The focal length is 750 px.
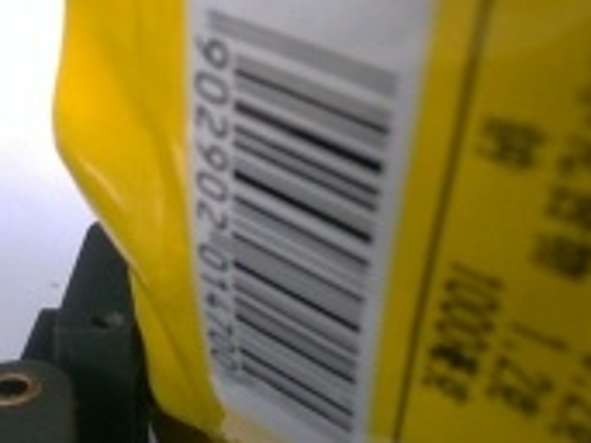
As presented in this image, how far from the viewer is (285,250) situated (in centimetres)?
5.8

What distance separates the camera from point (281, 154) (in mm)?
53

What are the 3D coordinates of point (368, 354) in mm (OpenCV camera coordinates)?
(5, 10, 58)

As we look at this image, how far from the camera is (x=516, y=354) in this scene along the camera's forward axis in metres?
0.051

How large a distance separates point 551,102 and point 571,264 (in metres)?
0.010

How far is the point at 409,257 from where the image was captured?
0.170ft

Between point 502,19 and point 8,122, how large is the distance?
27.0 cm

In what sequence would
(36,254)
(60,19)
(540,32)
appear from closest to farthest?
(540,32) → (36,254) → (60,19)

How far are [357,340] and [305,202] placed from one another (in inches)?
0.47

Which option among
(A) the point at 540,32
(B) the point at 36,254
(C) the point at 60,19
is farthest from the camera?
(C) the point at 60,19

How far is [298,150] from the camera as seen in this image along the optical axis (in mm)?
52

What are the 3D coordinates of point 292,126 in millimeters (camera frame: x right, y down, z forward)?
(0, -6, 52)

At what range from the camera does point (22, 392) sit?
0.073 m

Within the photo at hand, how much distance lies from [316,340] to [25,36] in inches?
11.75

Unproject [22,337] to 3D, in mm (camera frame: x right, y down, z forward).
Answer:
(-81, 35, 215)

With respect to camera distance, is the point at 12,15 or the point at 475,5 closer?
the point at 475,5

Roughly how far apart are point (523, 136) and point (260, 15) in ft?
0.059

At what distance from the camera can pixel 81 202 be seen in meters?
0.251

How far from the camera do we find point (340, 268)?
0.056 meters

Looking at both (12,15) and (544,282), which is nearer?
(544,282)

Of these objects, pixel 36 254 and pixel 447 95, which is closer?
pixel 447 95

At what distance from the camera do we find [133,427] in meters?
0.080

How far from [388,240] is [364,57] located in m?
0.013
